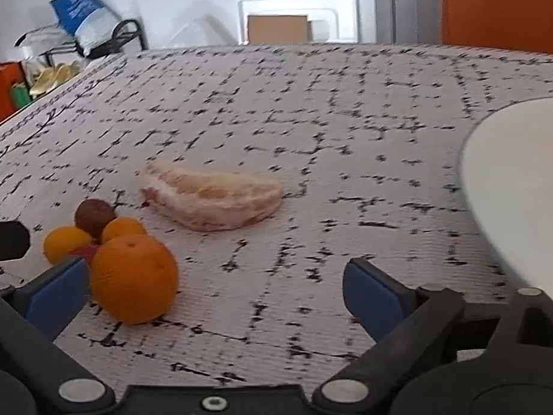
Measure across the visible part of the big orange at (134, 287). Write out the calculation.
Real size: about 3.9 cm
Opposite edges: (134, 235), (134, 324)
Size in the image = 324 - 235 = 89 px
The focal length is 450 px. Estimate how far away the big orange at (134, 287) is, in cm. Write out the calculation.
Depth = focal length * real size / size in the image = 450 * 3.9 / 89 = 19.7 cm
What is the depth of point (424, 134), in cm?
27.6
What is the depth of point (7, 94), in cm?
218.7
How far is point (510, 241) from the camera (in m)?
0.156
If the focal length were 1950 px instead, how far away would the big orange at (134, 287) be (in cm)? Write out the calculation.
Depth = focal length * real size / size in the image = 1950 * 3.9 / 89 = 85.4 cm
